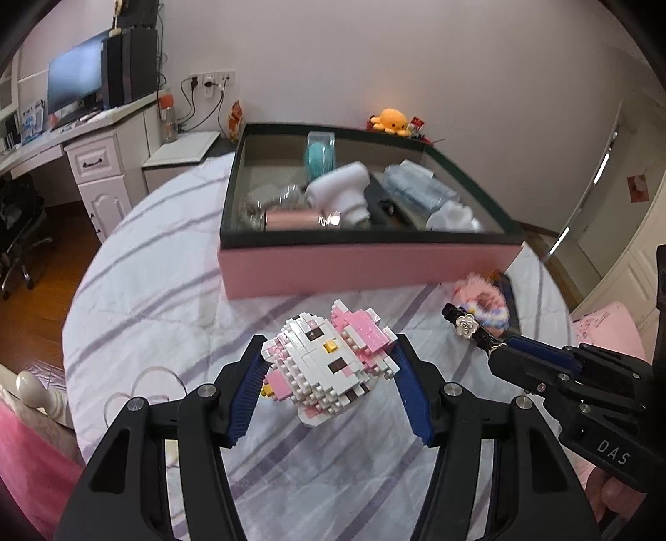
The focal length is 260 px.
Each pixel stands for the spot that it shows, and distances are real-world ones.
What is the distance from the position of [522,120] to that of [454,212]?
1971 mm

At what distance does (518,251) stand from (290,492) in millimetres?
293

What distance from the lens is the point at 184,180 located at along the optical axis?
27.4 cm

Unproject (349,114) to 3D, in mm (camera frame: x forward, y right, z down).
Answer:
(1222, 126, -883)

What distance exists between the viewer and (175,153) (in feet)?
3.10

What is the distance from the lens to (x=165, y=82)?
855 mm

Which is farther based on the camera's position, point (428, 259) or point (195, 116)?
point (195, 116)

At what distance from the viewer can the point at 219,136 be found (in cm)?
115.9

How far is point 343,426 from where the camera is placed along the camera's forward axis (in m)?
0.13

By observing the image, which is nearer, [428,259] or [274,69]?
[428,259]

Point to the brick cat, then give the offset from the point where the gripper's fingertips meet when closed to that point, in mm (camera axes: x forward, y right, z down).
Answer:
[329, 366], offset (-41, 1, -1)

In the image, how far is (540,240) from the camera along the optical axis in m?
2.06

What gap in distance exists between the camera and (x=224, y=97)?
1029mm

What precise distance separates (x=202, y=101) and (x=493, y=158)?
1.96 meters

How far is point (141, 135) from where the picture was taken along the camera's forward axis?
0.79 metres

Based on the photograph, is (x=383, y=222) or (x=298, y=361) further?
(x=383, y=222)

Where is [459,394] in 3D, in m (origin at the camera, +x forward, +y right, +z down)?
(0.071, 0.044, 0.040)

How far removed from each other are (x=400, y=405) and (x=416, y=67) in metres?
1.56
